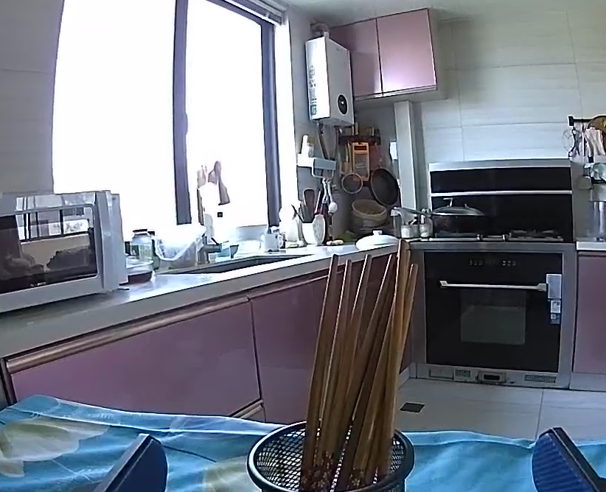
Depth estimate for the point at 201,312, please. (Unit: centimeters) 111 centimeters
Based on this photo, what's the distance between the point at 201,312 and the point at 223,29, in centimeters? 180 centimeters
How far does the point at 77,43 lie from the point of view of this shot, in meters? 1.47 meters
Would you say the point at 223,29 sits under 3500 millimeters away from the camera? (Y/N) Y
